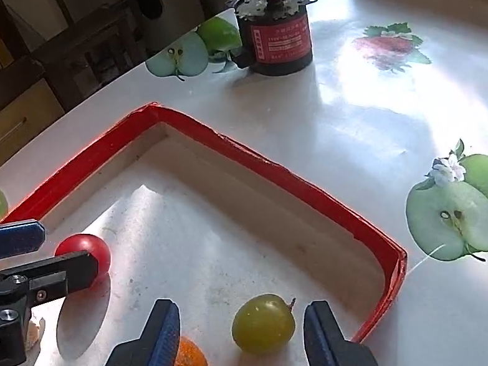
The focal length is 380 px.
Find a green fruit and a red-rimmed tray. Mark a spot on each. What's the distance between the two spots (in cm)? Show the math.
Green fruit: pixel (265, 321), depth ≈ 15.8 cm
Red-rimmed tray: pixel (205, 225), depth ≈ 22.2 cm
Difference in the image plane ≈ 4.9 cm
Depth difference = 22.2 − 15.8 = 6.4 cm
Distance = √(difference in the image plane² + depth difference²) = √(4.9² + 6.4²) = 8.1 cm
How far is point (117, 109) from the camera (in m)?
0.30
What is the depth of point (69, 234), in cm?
24.3
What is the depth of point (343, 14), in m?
0.35
